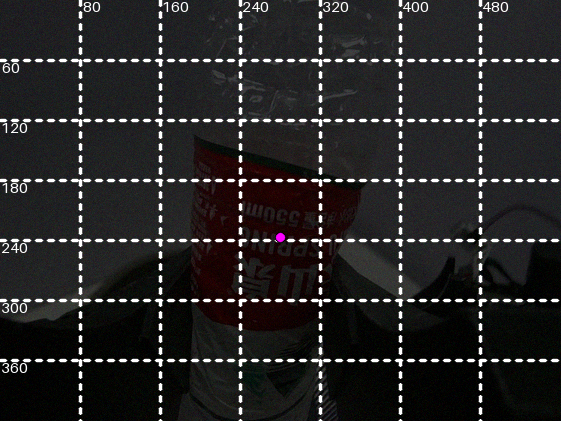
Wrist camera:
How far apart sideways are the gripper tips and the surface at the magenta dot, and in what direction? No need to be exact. Estimate: 8mm to the right.
